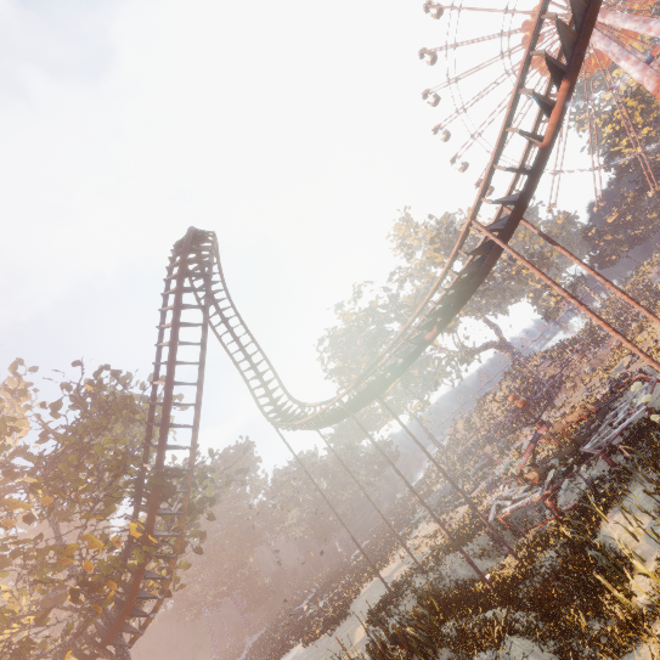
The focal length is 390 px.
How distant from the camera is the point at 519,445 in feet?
121

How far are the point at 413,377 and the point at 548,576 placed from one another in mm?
60109

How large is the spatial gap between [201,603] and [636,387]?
8960 centimetres

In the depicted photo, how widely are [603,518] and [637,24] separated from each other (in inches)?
1891

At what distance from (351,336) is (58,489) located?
40.2 m

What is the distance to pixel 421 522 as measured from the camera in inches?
1387

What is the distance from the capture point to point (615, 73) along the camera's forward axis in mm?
74617

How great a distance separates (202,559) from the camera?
7357 centimetres

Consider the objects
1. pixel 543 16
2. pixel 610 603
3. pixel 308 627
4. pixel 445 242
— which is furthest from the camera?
pixel 445 242

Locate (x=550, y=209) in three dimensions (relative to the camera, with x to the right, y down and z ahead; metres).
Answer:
(29.26, -16.15, 51.28)

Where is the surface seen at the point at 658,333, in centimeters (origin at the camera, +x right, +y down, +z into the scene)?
(2782, 21, 3339)

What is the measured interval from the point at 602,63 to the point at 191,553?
98.4 meters

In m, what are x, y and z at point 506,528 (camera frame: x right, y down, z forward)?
(9.20, 10.29, 21.08)

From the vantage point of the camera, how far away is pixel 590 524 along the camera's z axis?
14.2 metres

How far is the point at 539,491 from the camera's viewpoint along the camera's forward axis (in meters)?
18.8

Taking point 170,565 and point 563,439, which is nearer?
point 170,565

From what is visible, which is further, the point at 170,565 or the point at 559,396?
the point at 559,396

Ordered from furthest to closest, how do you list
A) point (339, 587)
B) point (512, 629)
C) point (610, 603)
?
point (339, 587) → point (512, 629) → point (610, 603)

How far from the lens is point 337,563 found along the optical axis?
61.5 metres

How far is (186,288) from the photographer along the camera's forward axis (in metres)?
18.2

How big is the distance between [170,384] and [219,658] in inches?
3247

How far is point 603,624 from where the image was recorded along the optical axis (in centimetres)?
1086

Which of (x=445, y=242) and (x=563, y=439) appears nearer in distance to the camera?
(x=563, y=439)
